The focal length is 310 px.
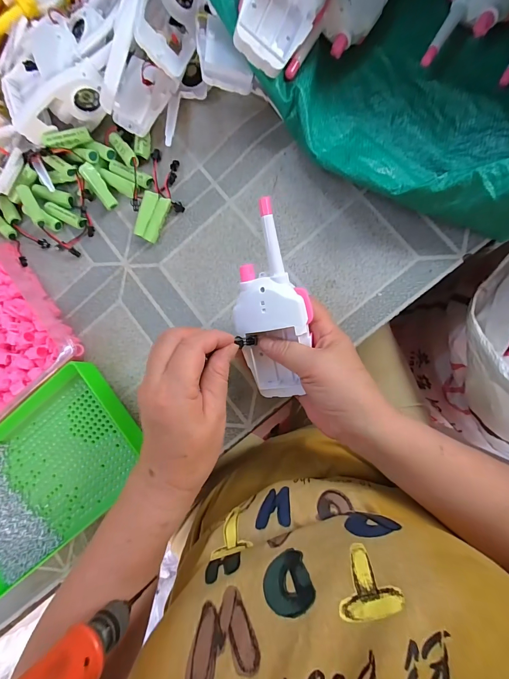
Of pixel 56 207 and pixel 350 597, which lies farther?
pixel 56 207

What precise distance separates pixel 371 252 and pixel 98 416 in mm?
349

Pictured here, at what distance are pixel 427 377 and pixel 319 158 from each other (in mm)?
433

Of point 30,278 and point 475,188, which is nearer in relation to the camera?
point 475,188

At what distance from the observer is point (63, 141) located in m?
0.347

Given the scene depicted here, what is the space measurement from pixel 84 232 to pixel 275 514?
376mm

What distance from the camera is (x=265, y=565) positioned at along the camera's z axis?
22.6 cm

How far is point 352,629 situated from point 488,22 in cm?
49.1

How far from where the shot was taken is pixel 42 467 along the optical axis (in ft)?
1.178

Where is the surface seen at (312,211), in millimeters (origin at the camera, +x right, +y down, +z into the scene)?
(62, -136, 329)

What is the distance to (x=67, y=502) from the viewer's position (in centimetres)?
35.1

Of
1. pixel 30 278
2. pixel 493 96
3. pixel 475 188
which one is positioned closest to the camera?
pixel 475 188

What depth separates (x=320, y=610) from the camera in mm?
184

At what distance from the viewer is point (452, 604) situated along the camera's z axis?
0.563 ft

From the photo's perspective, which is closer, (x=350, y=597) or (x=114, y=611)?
(x=350, y=597)

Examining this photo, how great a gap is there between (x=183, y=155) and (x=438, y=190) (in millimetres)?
270

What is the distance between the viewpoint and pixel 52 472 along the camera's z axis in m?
0.356

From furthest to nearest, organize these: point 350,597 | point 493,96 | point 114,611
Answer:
point 493,96
point 114,611
point 350,597

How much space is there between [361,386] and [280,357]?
0.070 metres

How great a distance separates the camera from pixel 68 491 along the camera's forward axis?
352mm

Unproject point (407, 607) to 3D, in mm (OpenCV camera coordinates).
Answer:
(85, 148, 171)

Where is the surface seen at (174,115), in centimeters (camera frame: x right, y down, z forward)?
(-8.8, -24.5, 33.8)

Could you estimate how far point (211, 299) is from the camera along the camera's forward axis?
0.346m
